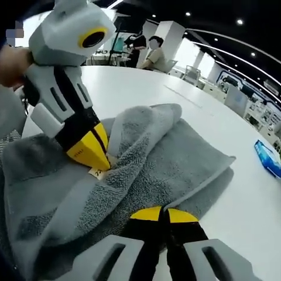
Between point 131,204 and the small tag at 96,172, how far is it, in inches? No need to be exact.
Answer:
The distance is about 2 in.
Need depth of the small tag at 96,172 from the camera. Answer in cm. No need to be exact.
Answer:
12 cm or so.
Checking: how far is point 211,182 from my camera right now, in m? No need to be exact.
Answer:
0.15 m, roughly.
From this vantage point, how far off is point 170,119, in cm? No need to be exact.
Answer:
That's 21 cm.
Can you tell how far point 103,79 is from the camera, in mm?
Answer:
Around 408 mm.
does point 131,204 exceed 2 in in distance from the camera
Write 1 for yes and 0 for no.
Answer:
1
